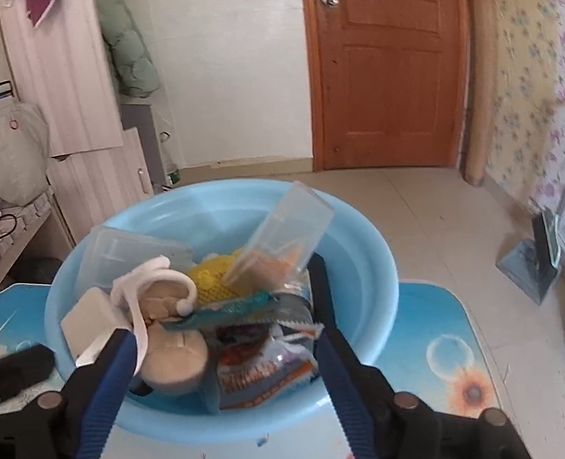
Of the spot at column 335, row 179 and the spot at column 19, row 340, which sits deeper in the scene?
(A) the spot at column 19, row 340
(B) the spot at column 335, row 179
(B) the spot at column 335, row 179
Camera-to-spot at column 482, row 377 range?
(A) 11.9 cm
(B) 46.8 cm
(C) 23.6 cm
(C) 23.6 cm
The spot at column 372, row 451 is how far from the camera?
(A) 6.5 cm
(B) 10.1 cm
(A) 6.5 cm
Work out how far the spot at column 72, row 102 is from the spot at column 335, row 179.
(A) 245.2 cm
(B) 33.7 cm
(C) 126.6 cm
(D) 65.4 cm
(C) 126.6 cm
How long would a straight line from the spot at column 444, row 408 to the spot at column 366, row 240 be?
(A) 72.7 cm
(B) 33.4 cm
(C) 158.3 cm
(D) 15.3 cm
(D) 15.3 cm
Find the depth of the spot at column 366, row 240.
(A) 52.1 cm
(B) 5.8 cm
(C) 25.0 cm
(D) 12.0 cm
(C) 25.0 cm
